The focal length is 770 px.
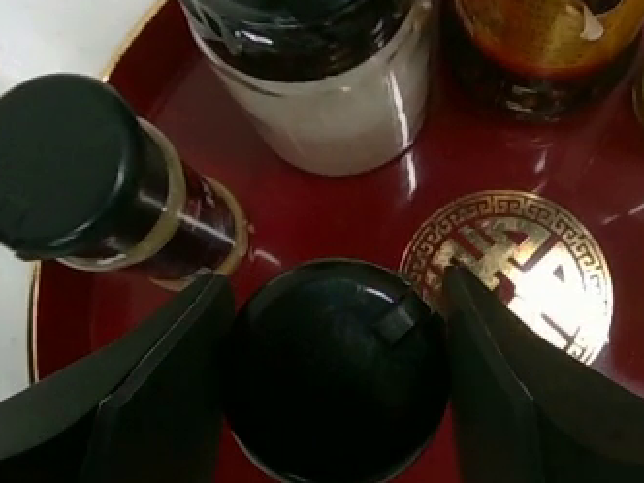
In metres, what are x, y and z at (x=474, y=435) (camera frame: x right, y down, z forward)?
(0.022, 0.028, 0.111)

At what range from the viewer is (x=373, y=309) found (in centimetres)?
13.3

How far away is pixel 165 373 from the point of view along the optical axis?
0.101 meters

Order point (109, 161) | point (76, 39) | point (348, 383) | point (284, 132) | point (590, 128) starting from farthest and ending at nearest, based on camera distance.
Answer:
point (76, 39) → point (590, 128) → point (284, 132) → point (109, 161) → point (348, 383)

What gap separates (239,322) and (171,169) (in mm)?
65

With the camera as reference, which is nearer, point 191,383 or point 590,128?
point 191,383

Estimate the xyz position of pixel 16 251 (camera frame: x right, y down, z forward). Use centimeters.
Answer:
(-6.5, 0.2, 16.6)

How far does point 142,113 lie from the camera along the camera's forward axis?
0.273 m

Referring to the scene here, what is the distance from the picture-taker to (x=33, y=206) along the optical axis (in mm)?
164

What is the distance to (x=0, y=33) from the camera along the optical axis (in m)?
0.294

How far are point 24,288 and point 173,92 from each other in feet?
0.287

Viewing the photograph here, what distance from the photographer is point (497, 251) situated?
25.4cm

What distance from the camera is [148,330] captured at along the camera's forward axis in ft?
0.371

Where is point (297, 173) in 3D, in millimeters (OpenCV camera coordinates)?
(-8, -24, 267)

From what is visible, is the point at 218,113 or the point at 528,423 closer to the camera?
the point at 528,423

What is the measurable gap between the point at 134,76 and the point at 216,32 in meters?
0.105

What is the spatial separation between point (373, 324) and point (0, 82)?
21.8 centimetres

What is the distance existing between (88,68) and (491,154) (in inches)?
6.01

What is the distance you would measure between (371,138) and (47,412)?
160mm

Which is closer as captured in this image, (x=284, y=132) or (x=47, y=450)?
(x=47, y=450)

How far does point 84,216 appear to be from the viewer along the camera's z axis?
0.162m

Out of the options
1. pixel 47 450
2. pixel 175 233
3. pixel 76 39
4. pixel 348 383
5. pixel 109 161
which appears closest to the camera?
pixel 47 450

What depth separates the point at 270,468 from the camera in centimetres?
13.5
